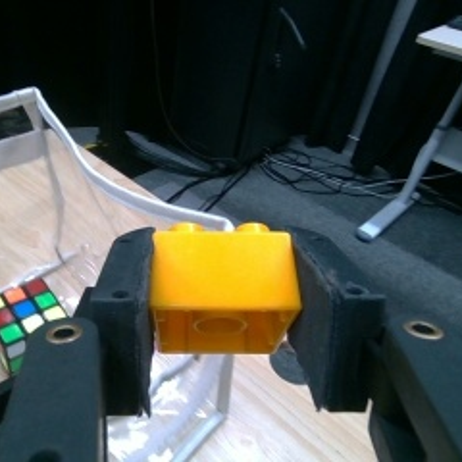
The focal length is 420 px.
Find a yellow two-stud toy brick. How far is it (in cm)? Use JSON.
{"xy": [226, 285], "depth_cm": 9.2}
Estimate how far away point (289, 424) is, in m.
0.358
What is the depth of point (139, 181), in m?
1.758
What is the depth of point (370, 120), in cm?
191.5
